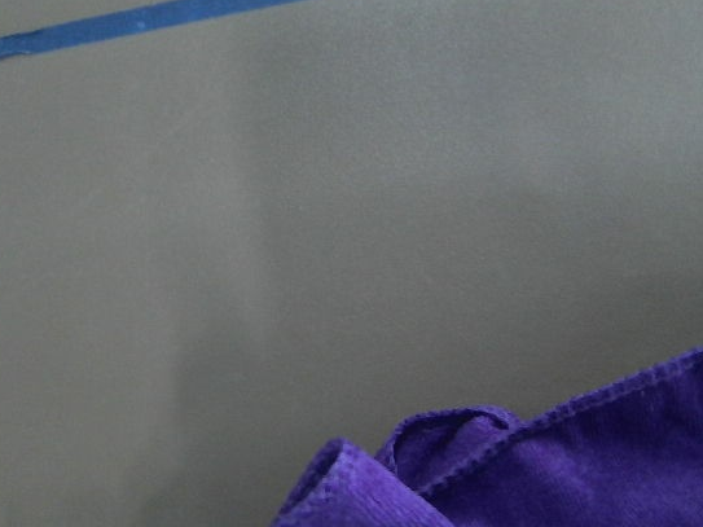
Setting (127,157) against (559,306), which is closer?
(559,306)

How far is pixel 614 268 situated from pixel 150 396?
0.171 metres

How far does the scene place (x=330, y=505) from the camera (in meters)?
0.156

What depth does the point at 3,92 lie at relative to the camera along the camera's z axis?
0.243 m

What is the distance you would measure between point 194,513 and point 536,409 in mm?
126

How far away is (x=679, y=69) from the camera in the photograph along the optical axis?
20.1cm

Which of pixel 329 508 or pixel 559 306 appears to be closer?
pixel 329 508

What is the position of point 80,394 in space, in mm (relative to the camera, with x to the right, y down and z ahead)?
(-101, 49, 227)

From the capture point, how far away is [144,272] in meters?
0.227

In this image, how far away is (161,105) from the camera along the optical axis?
23.1 cm

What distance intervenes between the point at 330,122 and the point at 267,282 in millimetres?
63

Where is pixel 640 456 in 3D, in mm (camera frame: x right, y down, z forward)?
(85, 57, 172)

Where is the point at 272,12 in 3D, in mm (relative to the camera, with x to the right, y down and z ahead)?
(-29, -94, 227)

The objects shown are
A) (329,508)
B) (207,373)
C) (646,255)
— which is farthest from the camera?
(207,373)

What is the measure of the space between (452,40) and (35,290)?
18.2 centimetres

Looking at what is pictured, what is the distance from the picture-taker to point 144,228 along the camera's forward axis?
228 millimetres

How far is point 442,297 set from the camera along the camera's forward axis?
0.208m

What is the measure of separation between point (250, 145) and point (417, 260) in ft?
0.247

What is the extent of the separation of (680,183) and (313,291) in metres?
0.131

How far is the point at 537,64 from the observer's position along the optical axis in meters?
0.209

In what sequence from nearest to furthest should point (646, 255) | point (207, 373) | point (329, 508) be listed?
point (329, 508) < point (646, 255) < point (207, 373)

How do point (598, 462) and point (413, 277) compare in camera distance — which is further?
point (413, 277)

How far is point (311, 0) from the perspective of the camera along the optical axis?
224 millimetres
